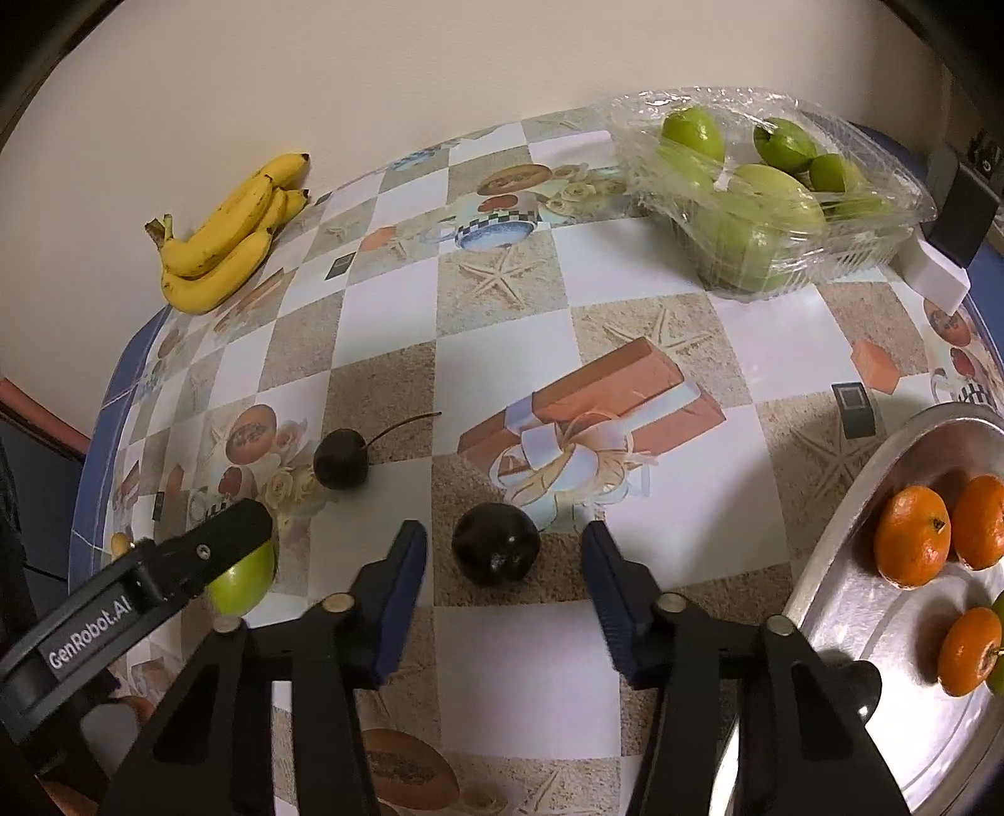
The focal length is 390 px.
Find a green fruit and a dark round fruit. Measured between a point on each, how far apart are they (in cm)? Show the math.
Green fruit: pixel (245, 584), depth ≈ 13.6 cm
Dark round fruit: pixel (496, 547), depth ≈ 11.5 cm
Offset across the image ≈ 11.9 cm
Depth offset = 13.6 - 11.5 = 2.1 cm
Total distance = sqrt(offset across the image^2 + depth offset^2) = sqrt(11.9^2 + 2.1^2) = 12.1 cm
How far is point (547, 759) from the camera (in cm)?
9.8
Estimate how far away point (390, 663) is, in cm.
7.0
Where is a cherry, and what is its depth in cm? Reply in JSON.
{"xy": [339, 468], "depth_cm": 15.1}
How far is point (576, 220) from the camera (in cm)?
19.1
